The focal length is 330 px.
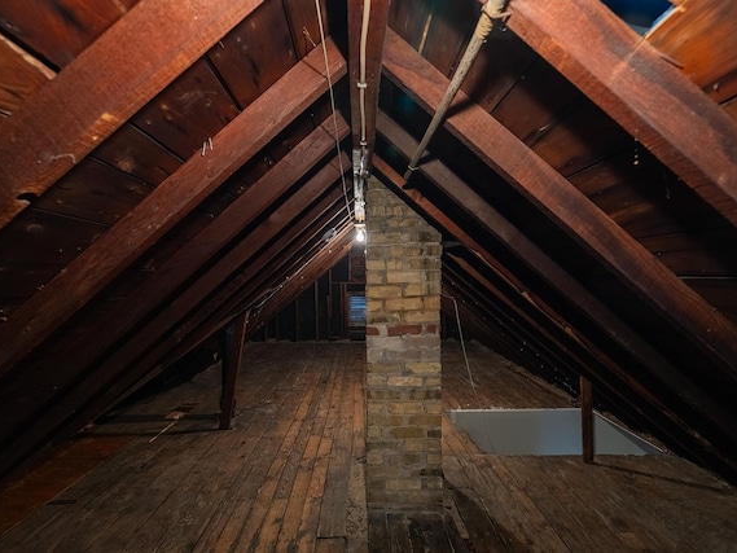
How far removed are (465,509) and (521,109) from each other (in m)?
2.73

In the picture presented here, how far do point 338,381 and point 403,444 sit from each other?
3456 millimetres

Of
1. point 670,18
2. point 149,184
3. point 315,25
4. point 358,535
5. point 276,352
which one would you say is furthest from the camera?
point 276,352

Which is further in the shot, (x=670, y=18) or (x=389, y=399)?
(x=389, y=399)

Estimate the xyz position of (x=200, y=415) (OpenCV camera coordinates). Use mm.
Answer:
(-2246, 1846, 4431)

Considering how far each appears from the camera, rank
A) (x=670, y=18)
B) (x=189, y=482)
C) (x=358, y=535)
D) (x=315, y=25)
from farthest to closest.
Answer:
(x=189, y=482) > (x=358, y=535) > (x=315, y=25) > (x=670, y=18)

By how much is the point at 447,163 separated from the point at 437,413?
1.70m

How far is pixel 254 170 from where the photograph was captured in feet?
5.50

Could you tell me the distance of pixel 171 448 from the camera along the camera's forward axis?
3.52m

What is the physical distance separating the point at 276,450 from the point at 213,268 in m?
2.27

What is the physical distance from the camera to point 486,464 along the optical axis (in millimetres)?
3174

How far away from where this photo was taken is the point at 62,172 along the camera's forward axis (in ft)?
2.50

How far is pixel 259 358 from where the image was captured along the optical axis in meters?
7.55

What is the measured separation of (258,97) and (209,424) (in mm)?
4209

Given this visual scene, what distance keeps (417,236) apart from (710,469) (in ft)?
10.8

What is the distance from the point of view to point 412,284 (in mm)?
2394

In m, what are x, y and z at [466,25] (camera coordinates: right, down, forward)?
(0.26, -0.67, 0.89)

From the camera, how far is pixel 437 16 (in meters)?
0.90

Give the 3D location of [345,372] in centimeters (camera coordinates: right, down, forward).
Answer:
(-44, 181, 630)

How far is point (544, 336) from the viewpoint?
2.91 meters

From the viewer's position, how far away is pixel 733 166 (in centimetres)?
75

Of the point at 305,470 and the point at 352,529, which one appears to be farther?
the point at 305,470
